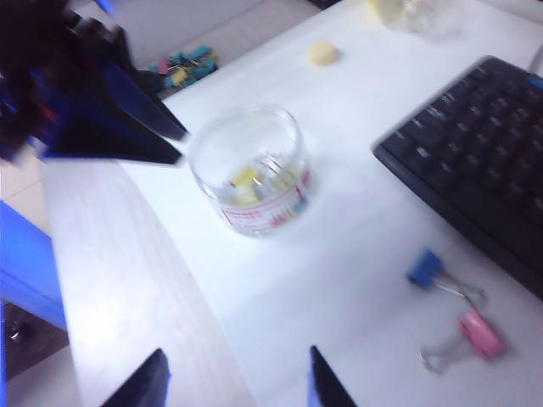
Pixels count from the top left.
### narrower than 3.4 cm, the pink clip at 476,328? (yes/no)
Yes

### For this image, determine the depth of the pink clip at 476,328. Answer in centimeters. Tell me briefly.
Close to 25.1 cm.

